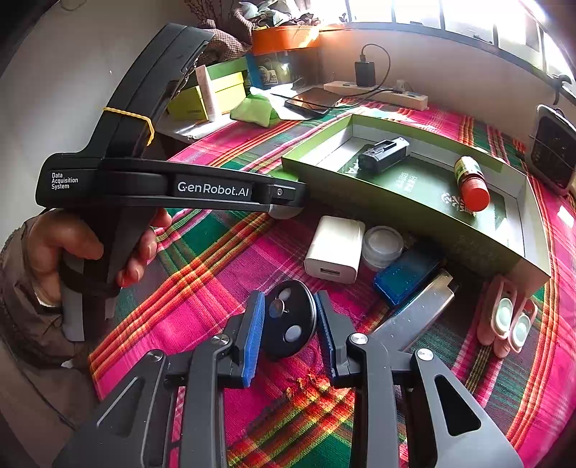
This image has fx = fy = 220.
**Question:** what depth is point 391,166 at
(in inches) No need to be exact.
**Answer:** 8 in

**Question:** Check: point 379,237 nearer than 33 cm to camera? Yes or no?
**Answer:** yes

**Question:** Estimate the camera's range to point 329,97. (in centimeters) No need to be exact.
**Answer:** 38 cm

